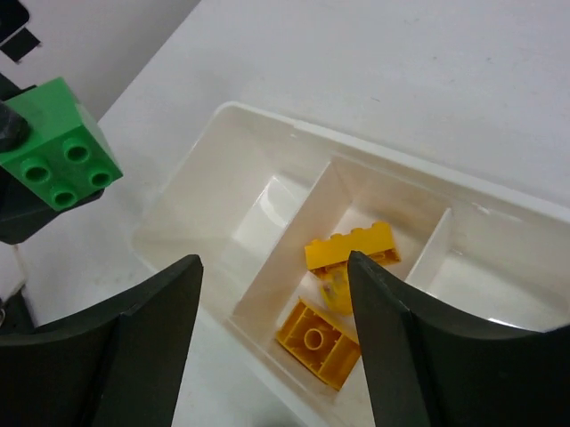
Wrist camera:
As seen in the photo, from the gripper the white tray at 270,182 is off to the left.
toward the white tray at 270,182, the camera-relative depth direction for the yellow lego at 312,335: farther
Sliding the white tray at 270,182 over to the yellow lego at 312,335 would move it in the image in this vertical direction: down.
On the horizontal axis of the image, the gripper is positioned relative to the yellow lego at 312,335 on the left.
